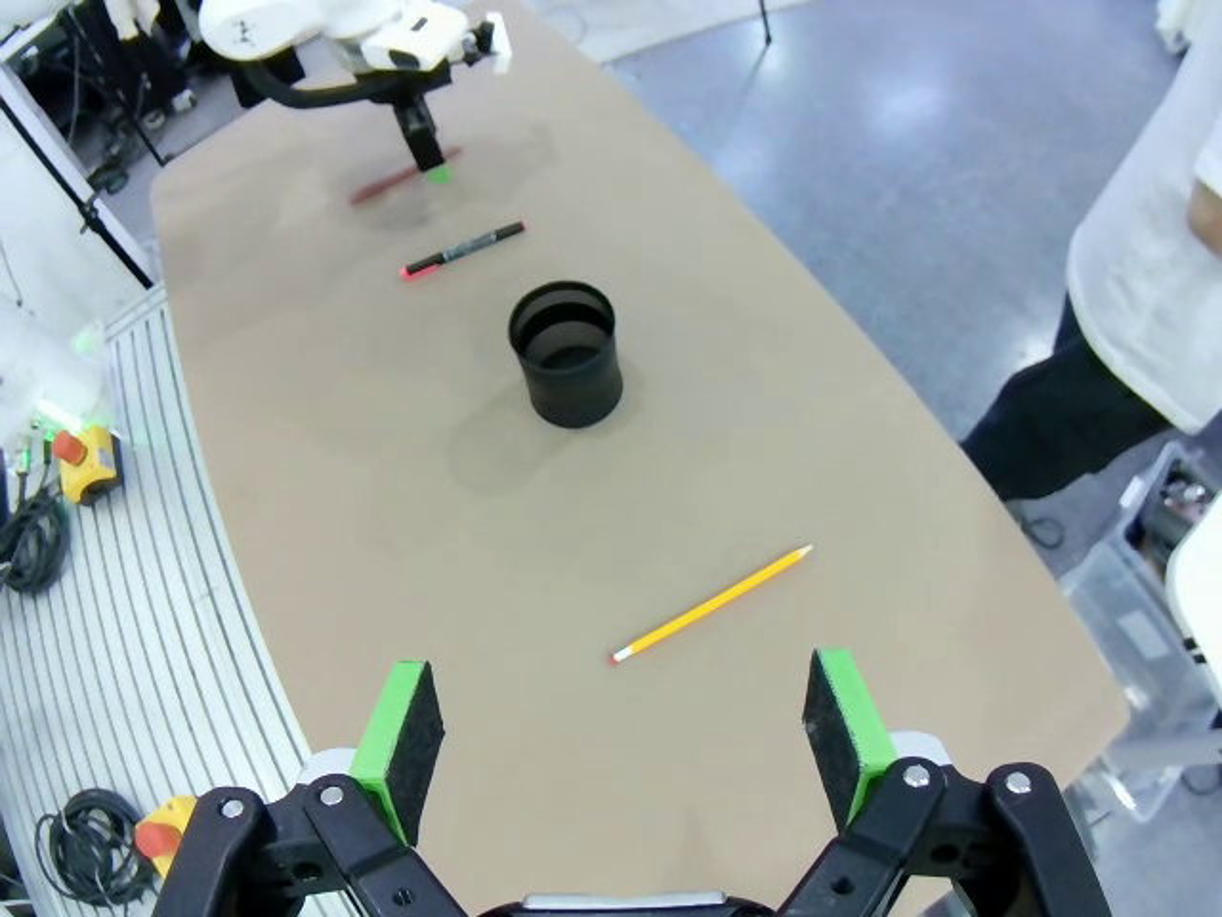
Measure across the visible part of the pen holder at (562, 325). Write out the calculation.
Physical span ≈ 11.8 cm
Opposite edges: (556, 283), (573, 426)
Span in pixels = √((573 - 556)² + (426 - 283)²) = 144 px
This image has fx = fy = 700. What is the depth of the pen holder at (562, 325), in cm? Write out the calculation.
Distance = focal length · physical span / span in pixels = 700 · 11.8 / 144 = 57.4 cm
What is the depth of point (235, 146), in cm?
78.3
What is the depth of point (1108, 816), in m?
1.178
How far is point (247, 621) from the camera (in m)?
0.682
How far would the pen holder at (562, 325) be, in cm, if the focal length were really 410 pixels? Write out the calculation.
Distance = focal length · physical span / span in pixels = 410 · 11.8 / 144 = 33.6 cm
